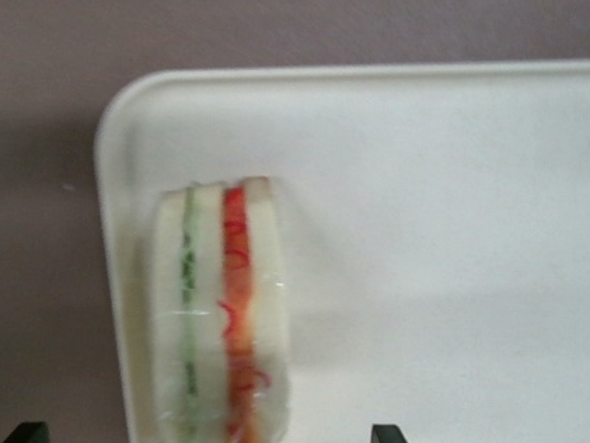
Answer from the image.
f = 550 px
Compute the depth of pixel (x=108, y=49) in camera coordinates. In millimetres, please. 224 mm or so.
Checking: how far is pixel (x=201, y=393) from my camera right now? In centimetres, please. I'd estimate 17.6 cm.
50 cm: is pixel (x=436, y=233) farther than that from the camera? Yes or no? No
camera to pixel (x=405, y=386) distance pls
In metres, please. Maybe 0.270 m.
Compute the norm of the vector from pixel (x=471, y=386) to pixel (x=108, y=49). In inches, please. The distance is about 9.1 in.
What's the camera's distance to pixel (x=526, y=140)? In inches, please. 9.6 in from the camera.
